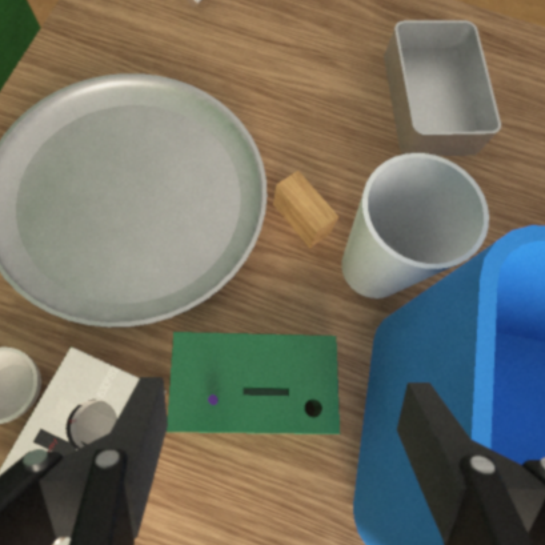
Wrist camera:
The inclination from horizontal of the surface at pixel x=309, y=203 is 0°.
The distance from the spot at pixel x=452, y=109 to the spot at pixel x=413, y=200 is 0.155 metres.
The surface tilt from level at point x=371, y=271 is 83°.
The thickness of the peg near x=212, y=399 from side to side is 0.006 metres.
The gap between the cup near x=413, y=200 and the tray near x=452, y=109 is 0.082 metres.
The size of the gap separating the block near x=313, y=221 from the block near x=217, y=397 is 0.078 metres.
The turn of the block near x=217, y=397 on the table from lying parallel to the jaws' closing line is 0°.
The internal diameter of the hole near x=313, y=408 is 0.012 metres.
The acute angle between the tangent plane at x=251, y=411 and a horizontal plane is 0°.
